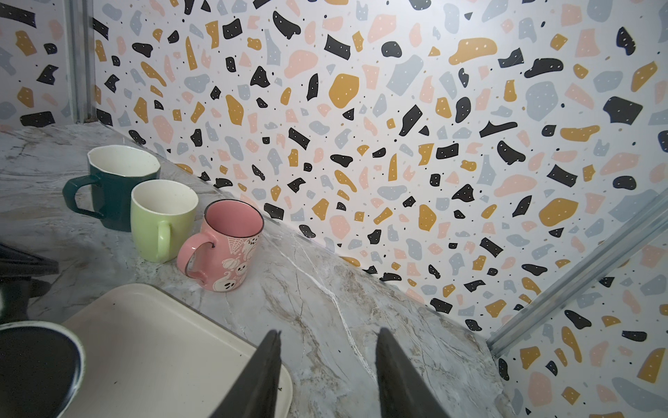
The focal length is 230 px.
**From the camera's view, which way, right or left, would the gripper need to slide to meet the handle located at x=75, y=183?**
left

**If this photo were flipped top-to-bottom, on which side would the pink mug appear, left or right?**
left

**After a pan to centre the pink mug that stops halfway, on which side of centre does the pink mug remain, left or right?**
left

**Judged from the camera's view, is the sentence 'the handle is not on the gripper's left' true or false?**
false

